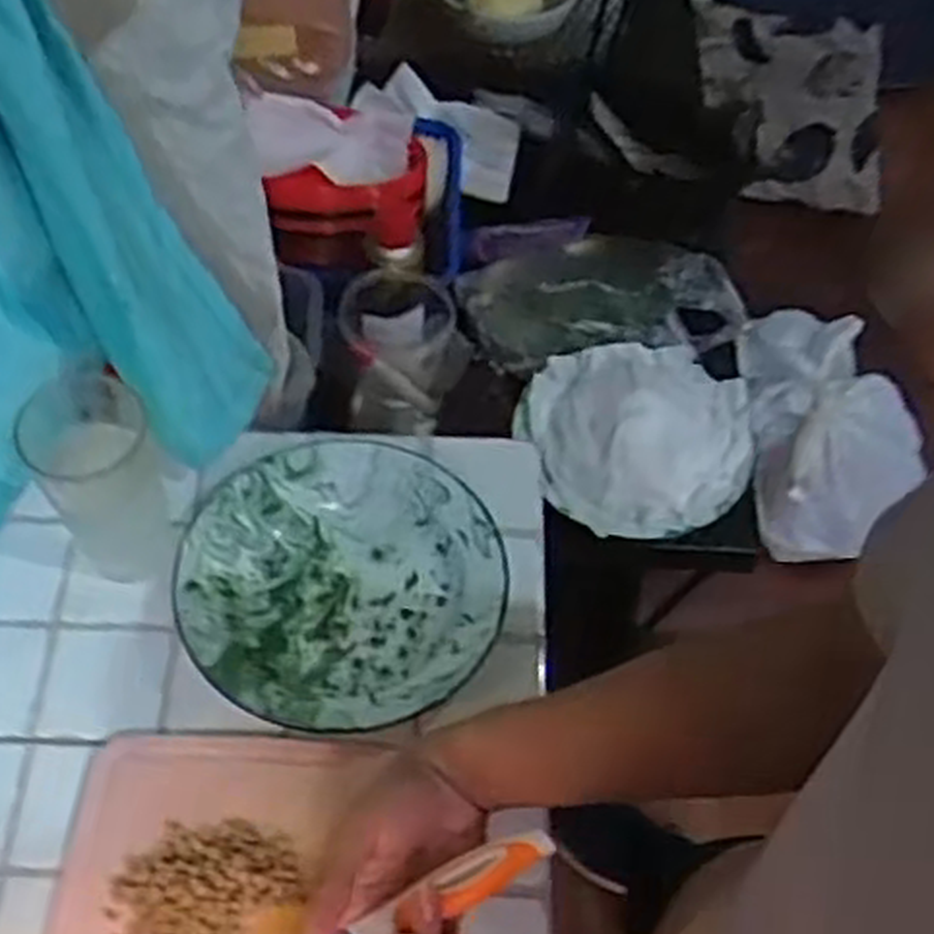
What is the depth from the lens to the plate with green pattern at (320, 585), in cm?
72.8
